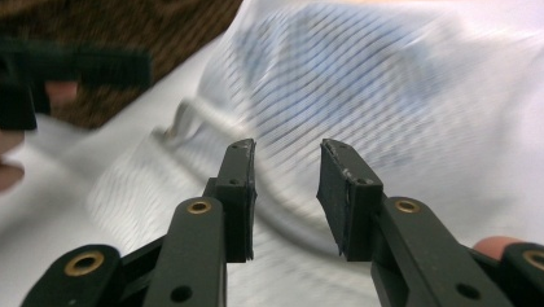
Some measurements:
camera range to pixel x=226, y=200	7.6 centimeters.
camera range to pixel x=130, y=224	18.5 centimeters.
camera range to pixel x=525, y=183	14.4 centimeters.
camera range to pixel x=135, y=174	21.8 centimeters.
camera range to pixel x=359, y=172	8.0 centimeters.
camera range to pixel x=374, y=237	7.5 centimeters.
